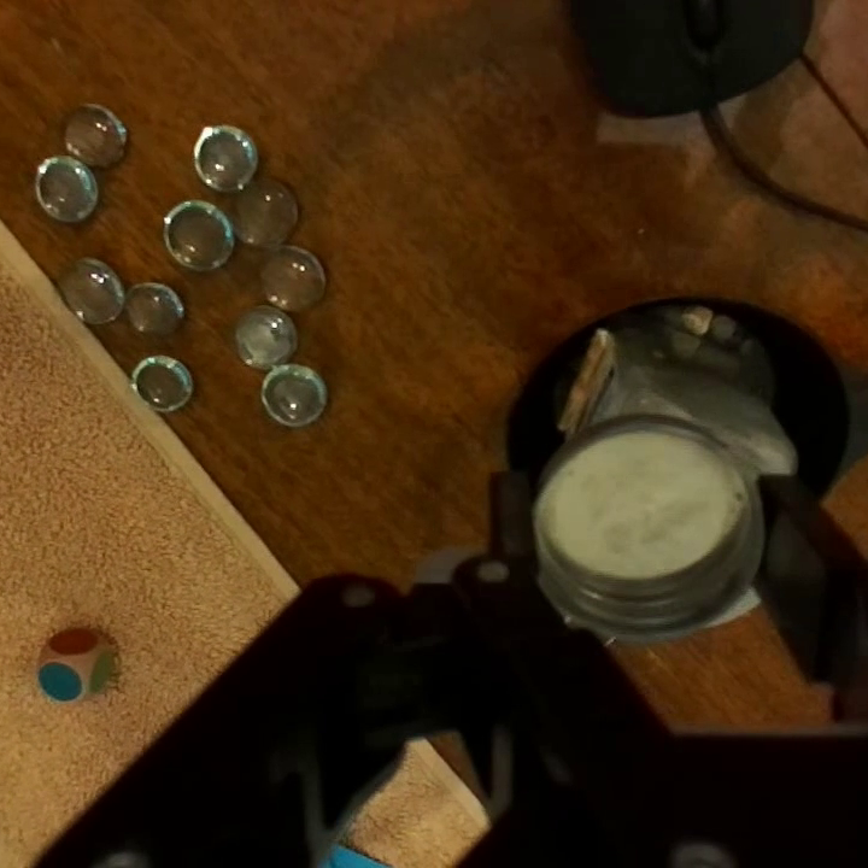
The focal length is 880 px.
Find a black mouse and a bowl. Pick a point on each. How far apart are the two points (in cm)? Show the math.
Black mouse: pixel (695, 54), depth ≈ 22.5 cm
Bowl: pixel (815, 386), depth ≈ 24.6 cm
Difference in the image plane ≈ 9.2 cm
Depth difference = 24.6 − 22.5 = 2.1 cm
Straight-line distance = √(difference in the image plane² + depth difference²) = √(9.2² + 2.1²) = 9.4 cm
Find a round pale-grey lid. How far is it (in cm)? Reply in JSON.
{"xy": [640, 505], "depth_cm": 16.5}
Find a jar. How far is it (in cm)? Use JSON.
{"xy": [707, 398], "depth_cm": 20.7}
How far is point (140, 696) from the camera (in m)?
0.334
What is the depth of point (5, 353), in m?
0.288
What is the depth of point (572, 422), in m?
0.250
